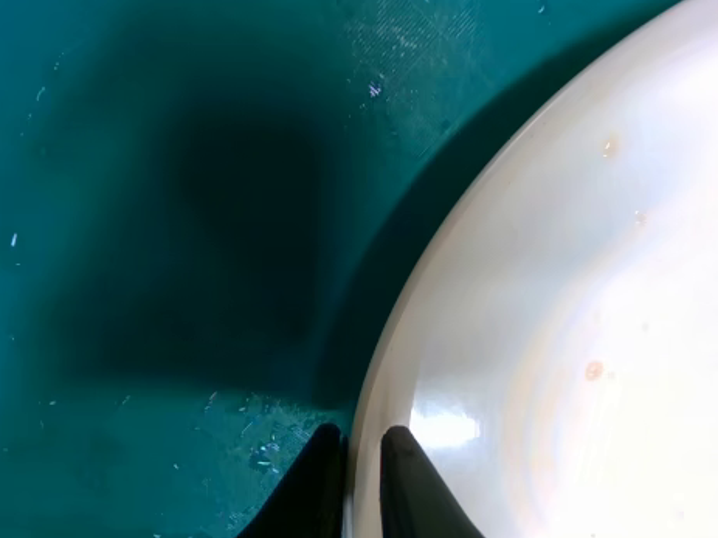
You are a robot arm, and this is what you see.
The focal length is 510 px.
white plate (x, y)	[610, 301]
